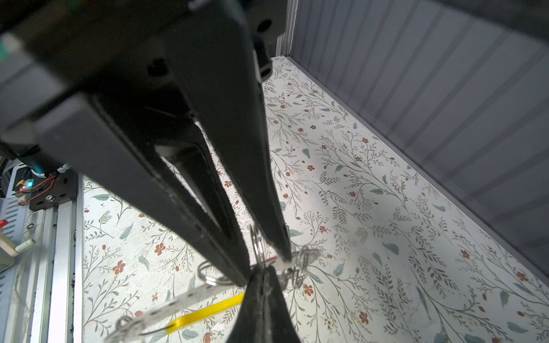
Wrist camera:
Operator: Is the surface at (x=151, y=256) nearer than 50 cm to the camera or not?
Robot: Yes
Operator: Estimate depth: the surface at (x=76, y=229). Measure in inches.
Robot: 13.9 in or so.
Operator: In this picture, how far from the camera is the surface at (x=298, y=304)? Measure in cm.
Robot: Looks like 30.7 cm.
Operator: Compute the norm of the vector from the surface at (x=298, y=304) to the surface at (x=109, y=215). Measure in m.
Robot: Estimated: 0.376 m.
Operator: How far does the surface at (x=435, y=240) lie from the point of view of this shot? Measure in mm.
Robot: Roughly 382 mm from the viewpoint.
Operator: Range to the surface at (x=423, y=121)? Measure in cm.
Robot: 47.4 cm.
